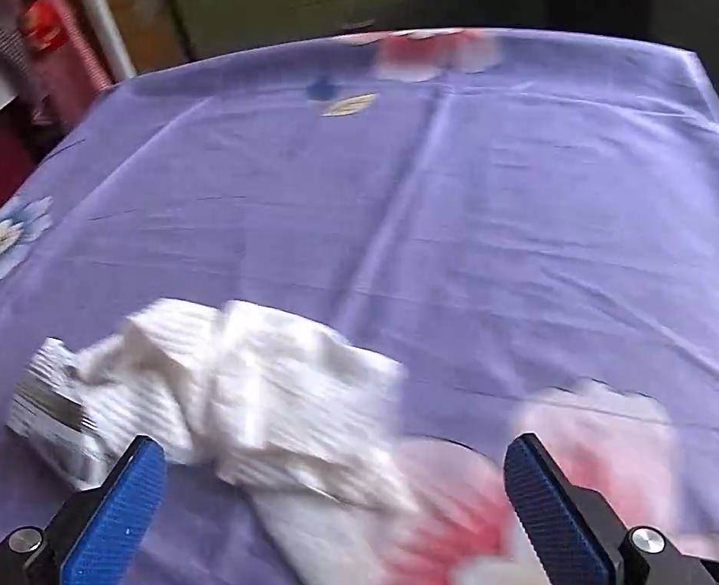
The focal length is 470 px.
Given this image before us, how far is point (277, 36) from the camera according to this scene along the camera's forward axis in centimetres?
157.9

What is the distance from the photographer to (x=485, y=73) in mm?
356

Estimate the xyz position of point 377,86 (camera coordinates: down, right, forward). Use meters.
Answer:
(-0.171, 0.016, 0.366)

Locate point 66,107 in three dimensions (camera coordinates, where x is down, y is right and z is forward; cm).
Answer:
(-54.6, -82.2, 108.6)

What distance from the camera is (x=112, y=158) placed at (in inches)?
14.59

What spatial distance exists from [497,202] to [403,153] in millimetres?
75

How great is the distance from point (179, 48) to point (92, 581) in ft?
6.073

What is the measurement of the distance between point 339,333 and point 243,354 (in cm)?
4.1

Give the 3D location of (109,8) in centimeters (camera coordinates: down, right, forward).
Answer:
(-81.4, -68.0, 101.3)

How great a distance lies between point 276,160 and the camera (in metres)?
0.304

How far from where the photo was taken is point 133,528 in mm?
84

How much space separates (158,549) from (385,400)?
9.9 centimetres

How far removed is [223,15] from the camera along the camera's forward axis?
1498mm

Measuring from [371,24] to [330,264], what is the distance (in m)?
1.666

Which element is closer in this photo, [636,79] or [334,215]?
[334,215]

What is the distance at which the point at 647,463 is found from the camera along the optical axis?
13.3 cm

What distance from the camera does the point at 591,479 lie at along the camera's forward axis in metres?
0.134

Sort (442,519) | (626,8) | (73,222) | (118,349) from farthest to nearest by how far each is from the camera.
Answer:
(626,8) → (73,222) → (118,349) → (442,519)

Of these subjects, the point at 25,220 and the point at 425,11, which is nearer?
the point at 25,220

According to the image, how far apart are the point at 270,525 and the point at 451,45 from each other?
0.392 metres

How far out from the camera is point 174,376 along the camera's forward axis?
15.9 centimetres

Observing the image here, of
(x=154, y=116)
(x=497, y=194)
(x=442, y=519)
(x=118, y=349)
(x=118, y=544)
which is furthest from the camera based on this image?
(x=154, y=116)

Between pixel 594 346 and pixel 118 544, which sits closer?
pixel 118 544
